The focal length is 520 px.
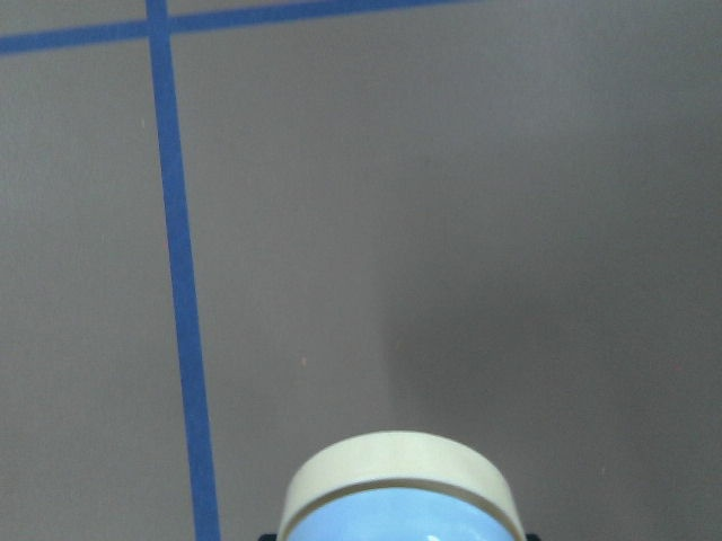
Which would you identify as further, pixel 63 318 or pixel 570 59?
pixel 570 59

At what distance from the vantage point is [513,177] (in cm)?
25.4

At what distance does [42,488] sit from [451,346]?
0.614 ft

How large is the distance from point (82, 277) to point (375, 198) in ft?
0.451

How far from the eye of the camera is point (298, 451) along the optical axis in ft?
0.753

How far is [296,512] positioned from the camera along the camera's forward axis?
12.3 cm

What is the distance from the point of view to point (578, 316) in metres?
0.246

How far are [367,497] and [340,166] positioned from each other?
0.168 m

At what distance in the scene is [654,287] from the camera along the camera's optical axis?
0.250 meters

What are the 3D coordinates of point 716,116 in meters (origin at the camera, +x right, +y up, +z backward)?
(0.181, 0.080, -0.265)

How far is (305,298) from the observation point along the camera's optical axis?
0.240 meters

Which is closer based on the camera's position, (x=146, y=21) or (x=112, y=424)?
(x=112, y=424)

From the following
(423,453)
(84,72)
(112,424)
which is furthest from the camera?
(84,72)

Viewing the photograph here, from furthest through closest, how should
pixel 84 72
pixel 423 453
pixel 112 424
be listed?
1. pixel 84 72
2. pixel 112 424
3. pixel 423 453

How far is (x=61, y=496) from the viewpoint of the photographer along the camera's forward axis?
0.221m

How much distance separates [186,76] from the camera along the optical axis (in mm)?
252

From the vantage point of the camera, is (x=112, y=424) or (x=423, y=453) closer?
(x=423, y=453)

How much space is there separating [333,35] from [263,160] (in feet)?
0.239

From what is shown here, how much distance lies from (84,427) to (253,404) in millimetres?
73

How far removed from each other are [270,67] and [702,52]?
0.223 m

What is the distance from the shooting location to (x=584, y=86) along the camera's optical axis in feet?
0.863

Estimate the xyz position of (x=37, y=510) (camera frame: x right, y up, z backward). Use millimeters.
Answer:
(-136, -100, -220)

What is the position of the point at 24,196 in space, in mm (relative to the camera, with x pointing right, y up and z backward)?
(-154, 35, -239)
